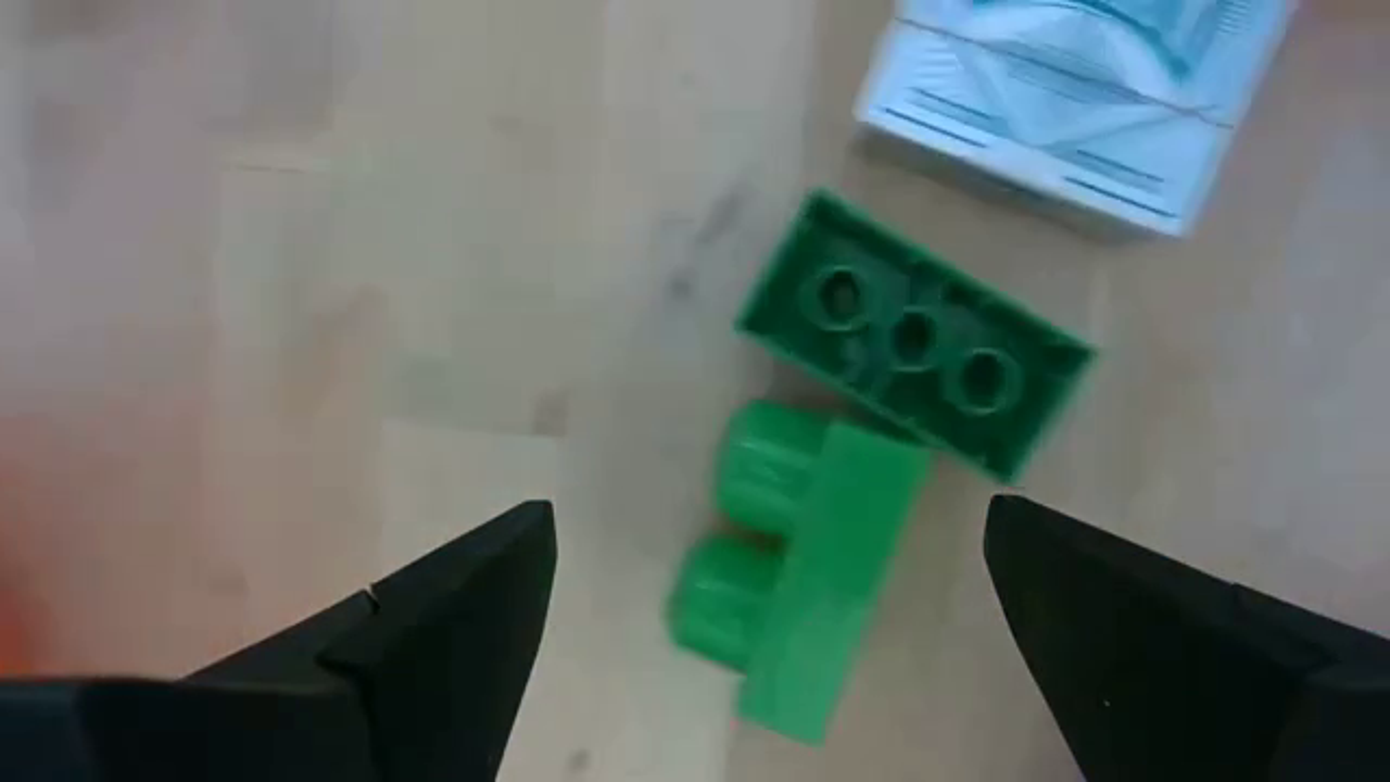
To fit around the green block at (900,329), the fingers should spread 30 millimeters.
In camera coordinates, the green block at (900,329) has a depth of 137 millimeters.
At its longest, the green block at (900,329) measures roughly 62 millimeters.
